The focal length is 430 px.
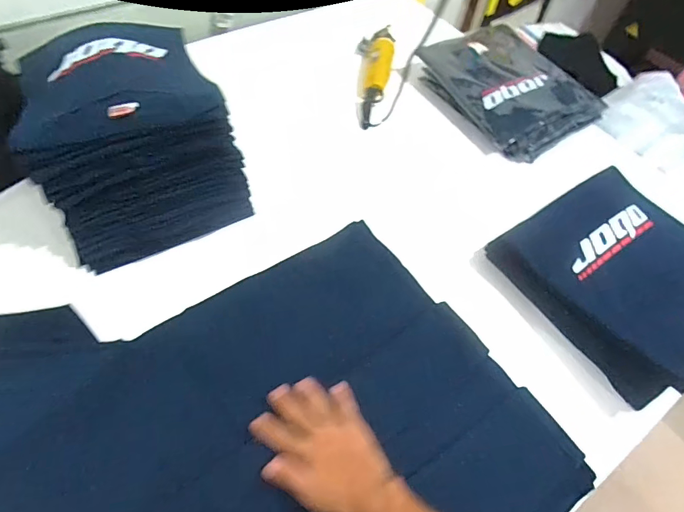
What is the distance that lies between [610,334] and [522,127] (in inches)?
18.27

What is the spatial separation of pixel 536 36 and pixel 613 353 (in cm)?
104.1

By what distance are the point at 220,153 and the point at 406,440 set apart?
0.545 metres

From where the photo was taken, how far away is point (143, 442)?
55.9 cm

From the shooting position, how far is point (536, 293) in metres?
0.716

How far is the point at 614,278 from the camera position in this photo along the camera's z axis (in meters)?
0.663

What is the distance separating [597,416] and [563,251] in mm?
255

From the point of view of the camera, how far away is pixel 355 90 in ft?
3.370

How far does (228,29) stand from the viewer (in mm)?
1255

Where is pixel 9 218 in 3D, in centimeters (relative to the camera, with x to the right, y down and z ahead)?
(-57.2, -6.4, 73.1)

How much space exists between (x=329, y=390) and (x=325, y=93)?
72.6 centimetres

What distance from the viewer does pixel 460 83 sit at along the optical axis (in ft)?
3.186

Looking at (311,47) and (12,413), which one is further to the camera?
(311,47)

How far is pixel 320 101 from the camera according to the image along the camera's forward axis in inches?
39.19

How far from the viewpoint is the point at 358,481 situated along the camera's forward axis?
501 mm

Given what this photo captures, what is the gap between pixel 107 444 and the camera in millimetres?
557

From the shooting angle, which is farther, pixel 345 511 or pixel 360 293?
pixel 360 293

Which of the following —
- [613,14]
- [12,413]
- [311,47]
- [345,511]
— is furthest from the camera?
[613,14]

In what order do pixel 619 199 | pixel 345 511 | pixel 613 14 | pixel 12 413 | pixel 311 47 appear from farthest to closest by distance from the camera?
pixel 613 14 > pixel 311 47 > pixel 619 199 > pixel 12 413 > pixel 345 511

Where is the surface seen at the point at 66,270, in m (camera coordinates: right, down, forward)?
(-0.441, 0.023, 0.681)

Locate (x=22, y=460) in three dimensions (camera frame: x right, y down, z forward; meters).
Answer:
(-0.403, 0.258, 0.536)

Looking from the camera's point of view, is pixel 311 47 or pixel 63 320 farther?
pixel 311 47

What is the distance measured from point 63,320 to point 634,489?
1.785m
